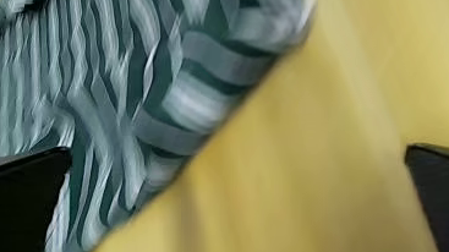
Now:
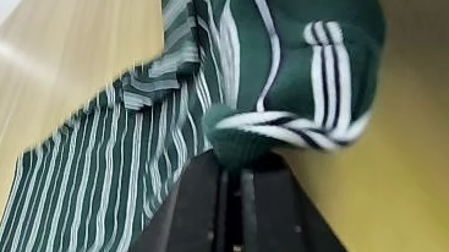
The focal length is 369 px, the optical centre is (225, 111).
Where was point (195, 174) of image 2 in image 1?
on the gripper
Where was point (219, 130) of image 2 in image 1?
moved
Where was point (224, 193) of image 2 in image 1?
on the gripper
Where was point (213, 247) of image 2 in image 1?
on the gripper
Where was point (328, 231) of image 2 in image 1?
on the gripper
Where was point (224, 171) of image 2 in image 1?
on the gripper
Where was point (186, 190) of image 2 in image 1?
on the gripper
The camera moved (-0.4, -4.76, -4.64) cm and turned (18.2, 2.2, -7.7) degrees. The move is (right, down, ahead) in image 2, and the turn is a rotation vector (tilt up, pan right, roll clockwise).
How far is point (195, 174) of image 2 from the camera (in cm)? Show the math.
Match in image 1: it moves with the camera, so can't triangulate
Depth by eye ≈ 7.7 cm
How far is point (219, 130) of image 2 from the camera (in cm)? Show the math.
Match in image 1: it moved, so can't triangulate
Depth by eye ≈ 8.1 cm
